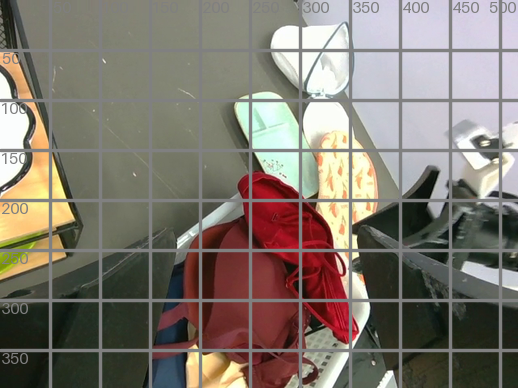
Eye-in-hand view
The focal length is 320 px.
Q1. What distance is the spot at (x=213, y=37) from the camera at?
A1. 61.9 cm.

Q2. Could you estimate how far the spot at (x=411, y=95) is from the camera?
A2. 76.8 cm.

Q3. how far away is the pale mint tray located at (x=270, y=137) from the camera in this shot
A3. 60.3 cm.

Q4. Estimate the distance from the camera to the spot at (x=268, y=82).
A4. 66.3 cm.

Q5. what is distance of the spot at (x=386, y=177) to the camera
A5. 79.5 cm.

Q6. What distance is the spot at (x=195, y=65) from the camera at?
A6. 57.3 cm.

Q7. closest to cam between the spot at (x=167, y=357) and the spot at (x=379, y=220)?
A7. The spot at (x=167, y=357).

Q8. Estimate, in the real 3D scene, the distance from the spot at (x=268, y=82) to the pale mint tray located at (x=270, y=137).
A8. 14.0 cm.

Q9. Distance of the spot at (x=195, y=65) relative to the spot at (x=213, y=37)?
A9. 9.2 cm.

